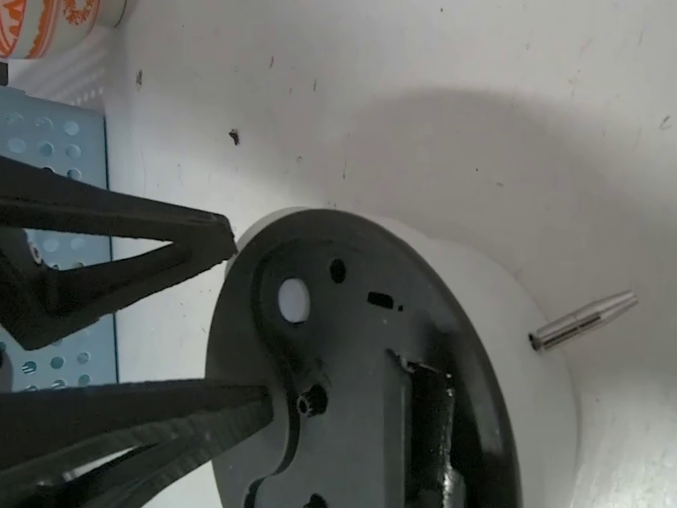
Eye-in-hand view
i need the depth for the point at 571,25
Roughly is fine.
It's roughly 13 centimeters from the lens.
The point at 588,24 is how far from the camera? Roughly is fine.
That's 13 centimeters.
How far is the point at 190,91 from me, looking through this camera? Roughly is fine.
Close to 26 centimeters.
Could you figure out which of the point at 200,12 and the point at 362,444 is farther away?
The more distant is the point at 200,12.
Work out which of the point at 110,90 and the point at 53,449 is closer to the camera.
Closer: the point at 53,449
